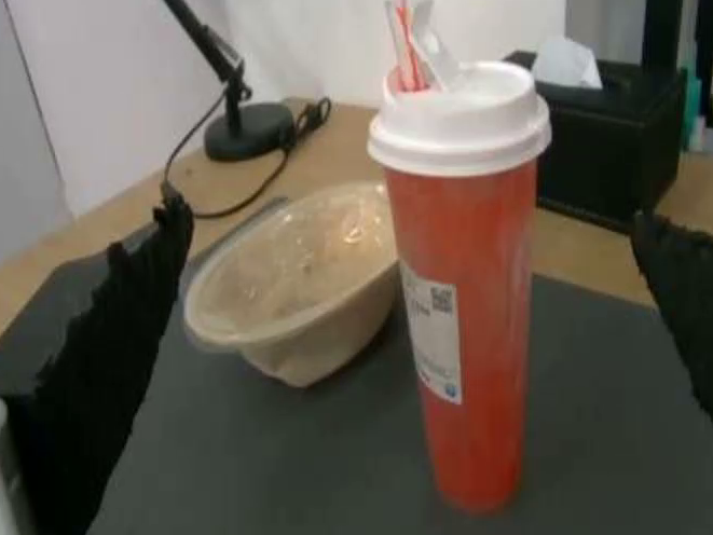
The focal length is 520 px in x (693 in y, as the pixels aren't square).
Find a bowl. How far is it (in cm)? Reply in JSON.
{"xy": [301, 277], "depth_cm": 47.3}
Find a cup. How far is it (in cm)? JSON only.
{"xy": [463, 288], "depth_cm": 25.2}
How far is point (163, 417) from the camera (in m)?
0.406
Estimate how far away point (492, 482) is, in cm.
30.6
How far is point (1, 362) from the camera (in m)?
0.073
